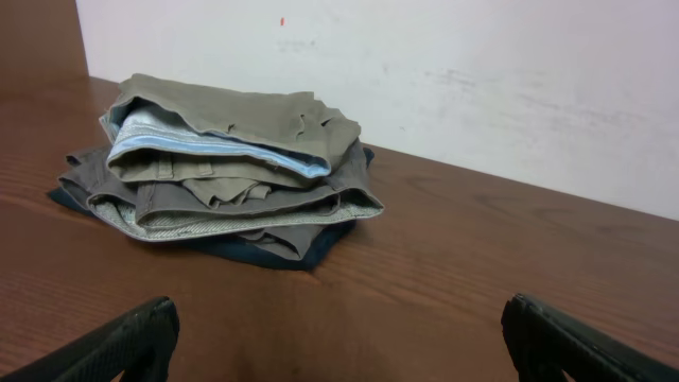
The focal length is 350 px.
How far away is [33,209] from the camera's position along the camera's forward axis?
0.33 metres

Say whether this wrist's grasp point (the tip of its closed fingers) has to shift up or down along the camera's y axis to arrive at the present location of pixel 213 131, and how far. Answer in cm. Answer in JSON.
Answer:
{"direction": "up", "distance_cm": 8.4}

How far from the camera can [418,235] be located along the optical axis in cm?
42.0

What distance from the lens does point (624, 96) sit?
52.7cm

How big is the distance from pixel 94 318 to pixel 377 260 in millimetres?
248

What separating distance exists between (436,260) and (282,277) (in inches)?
6.84

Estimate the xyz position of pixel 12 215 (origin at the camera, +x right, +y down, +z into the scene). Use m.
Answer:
(-0.305, 0.023, 0.315)

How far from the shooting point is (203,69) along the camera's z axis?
60.1 cm

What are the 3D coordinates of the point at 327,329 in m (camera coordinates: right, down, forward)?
(-0.012, 0.114, 0.282)

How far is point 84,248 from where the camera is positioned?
0.30 metres

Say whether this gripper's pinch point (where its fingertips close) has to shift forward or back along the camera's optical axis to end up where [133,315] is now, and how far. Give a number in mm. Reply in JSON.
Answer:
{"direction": "back", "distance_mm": 19}

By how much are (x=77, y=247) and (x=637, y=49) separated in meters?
0.73

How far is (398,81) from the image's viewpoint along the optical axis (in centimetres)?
56.4

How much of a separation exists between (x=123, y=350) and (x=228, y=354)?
0.655ft

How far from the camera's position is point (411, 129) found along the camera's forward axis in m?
0.60

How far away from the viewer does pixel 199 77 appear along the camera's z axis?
1.998ft

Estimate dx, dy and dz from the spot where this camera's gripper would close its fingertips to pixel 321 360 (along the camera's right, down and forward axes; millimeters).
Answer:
(-14, 94, 164)

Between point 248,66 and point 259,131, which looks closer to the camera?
point 259,131

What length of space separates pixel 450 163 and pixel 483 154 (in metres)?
0.06

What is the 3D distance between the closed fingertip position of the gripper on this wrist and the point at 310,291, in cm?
22.6

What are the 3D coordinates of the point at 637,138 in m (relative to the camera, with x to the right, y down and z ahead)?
(0.481, -0.086, 0.556)

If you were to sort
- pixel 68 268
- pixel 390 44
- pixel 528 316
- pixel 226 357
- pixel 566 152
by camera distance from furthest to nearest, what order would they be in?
1. pixel 566 152
2. pixel 390 44
3. pixel 68 268
4. pixel 226 357
5. pixel 528 316

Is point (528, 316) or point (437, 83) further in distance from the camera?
point (437, 83)

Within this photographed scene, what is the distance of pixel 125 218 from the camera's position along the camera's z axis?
27.2cm

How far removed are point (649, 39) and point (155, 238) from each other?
674mm

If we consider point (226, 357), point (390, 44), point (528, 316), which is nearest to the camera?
point (528, 316)

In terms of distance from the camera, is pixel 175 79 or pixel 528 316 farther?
pixel 175 79
